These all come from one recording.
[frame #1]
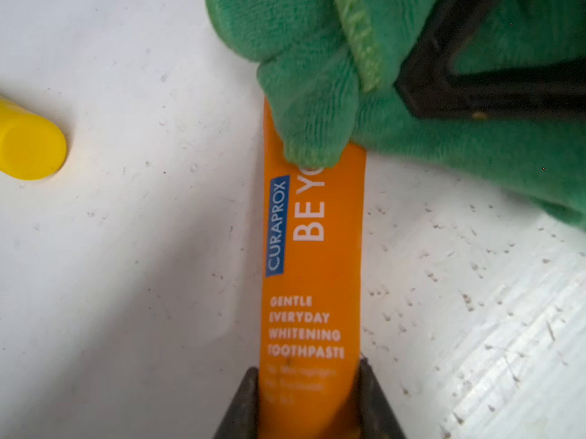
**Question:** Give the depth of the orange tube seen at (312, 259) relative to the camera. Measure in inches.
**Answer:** 3.5

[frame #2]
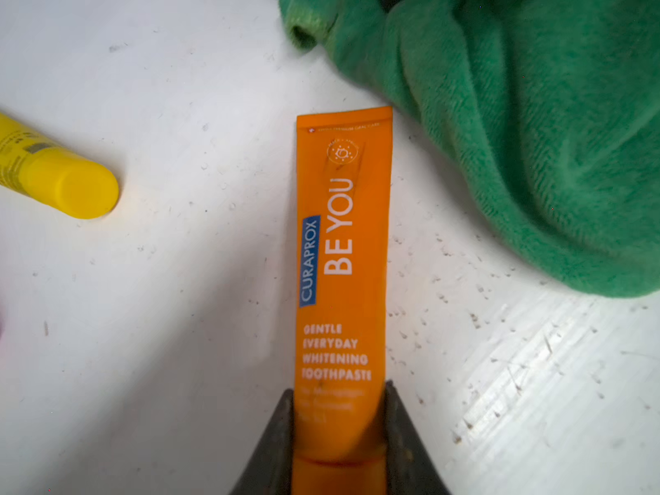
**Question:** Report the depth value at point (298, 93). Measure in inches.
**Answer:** 5.4

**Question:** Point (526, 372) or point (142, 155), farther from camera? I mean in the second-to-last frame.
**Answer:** point (142, 155)

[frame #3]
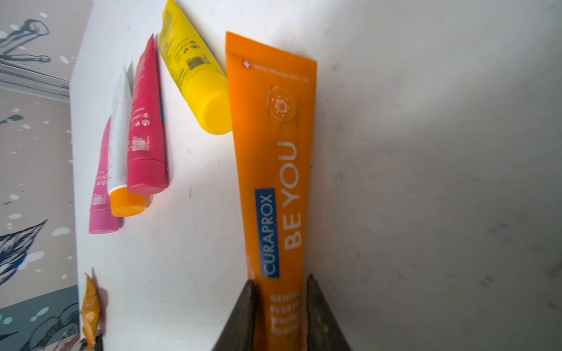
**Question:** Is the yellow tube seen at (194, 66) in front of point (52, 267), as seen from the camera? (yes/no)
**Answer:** yes

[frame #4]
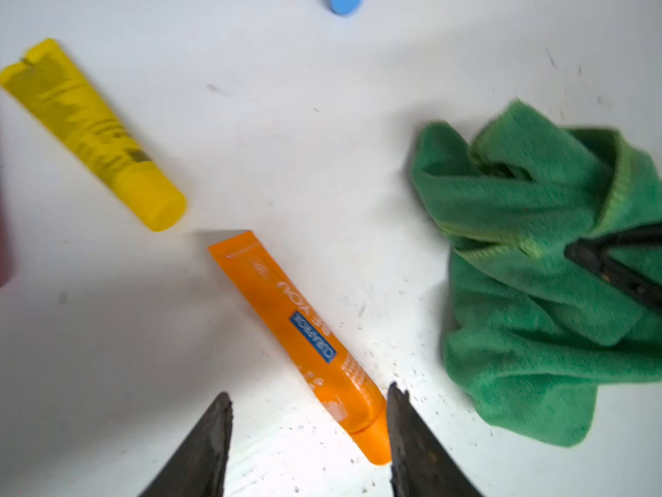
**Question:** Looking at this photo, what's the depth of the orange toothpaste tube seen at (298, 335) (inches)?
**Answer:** 6.3

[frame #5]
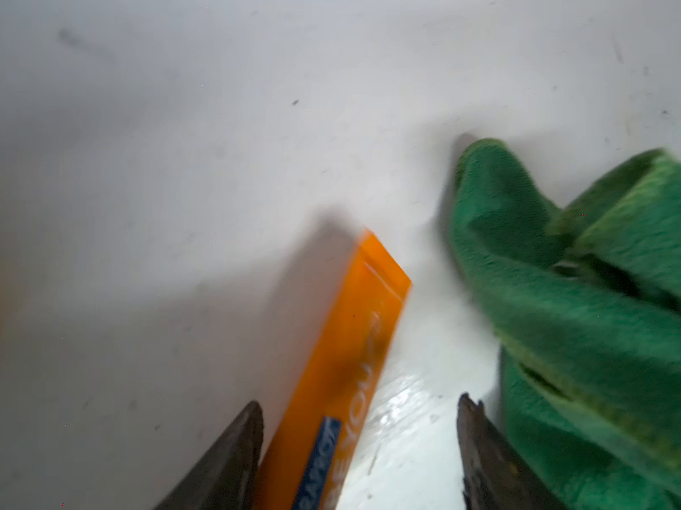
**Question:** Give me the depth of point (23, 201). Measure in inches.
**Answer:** 3.8

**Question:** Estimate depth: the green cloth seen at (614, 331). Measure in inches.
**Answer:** 3.2

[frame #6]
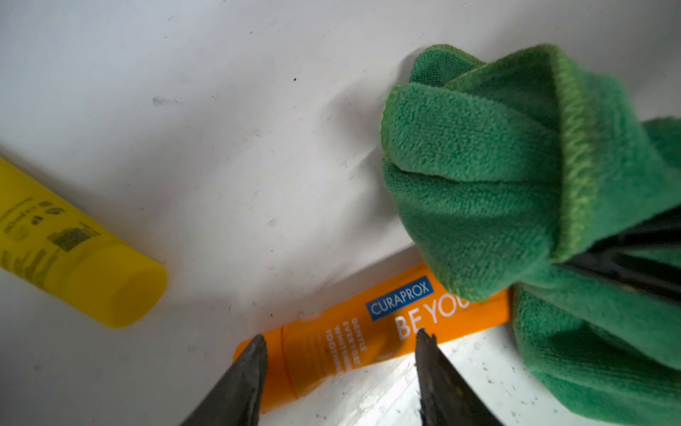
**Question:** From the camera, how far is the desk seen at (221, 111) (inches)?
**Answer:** 5.4

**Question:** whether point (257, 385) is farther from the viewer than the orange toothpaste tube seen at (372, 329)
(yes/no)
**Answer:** no

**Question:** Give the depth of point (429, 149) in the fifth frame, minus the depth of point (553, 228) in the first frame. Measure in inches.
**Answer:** 1.5

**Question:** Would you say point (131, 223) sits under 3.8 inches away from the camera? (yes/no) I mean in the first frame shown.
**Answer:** no

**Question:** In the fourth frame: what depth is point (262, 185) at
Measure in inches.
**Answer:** 7.7

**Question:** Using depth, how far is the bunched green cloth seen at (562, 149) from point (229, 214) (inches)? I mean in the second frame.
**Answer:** 5.2

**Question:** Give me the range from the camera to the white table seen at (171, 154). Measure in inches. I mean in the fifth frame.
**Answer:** 4.3

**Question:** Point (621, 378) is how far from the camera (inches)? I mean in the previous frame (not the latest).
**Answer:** 3.1

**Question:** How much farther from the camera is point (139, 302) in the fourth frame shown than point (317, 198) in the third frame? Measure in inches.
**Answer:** 2.6

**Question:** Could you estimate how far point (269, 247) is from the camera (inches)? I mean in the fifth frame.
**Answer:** 4.5

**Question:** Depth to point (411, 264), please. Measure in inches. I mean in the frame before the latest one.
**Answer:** 5.1

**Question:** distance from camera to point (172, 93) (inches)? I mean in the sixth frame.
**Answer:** 5.5

